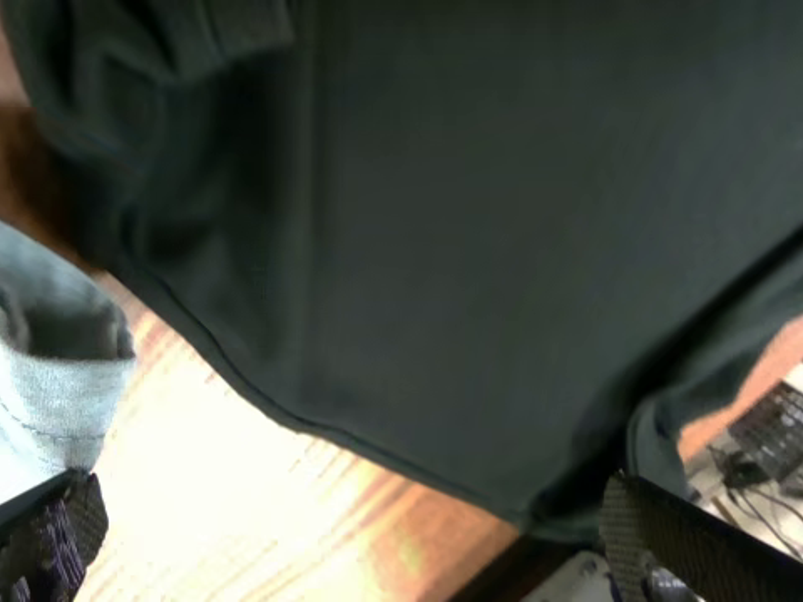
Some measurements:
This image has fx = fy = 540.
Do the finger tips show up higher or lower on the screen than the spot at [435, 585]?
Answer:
The finger tips are higher in the photo.
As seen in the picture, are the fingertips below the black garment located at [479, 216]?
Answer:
Yes.
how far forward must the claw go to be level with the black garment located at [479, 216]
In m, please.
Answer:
About 0.104 m, forward only.
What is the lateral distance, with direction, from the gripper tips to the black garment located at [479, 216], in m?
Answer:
Should be 0.041 m to the right.
